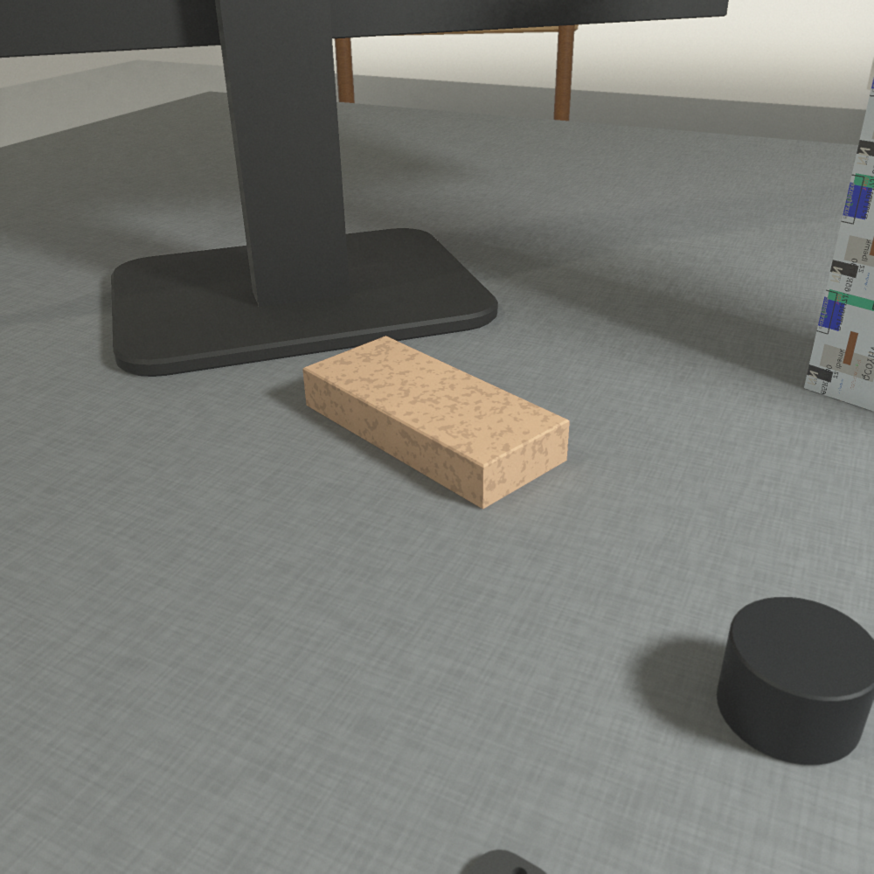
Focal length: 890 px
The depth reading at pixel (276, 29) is 45.2 cm.
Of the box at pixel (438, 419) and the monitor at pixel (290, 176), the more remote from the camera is the monitor.
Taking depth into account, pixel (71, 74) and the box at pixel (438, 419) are 582.1 cm apart.
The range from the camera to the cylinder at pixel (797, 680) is 24.4 cm.
